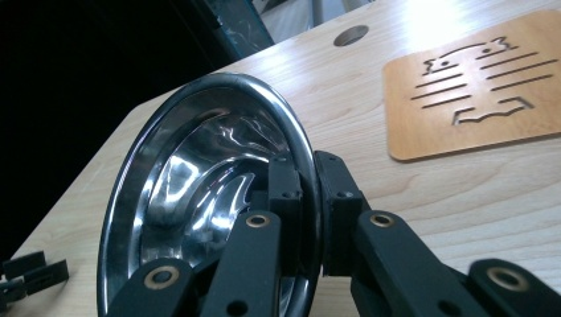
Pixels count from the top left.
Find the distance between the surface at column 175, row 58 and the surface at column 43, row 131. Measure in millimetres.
roughly 640 mm
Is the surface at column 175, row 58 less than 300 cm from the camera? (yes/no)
yes
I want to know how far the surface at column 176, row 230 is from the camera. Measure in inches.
roughly 6.4 in
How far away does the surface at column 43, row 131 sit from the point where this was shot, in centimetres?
roughly 108.4 cm
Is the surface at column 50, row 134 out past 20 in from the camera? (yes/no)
yes
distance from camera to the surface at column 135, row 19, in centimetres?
roughly 128.0 cm
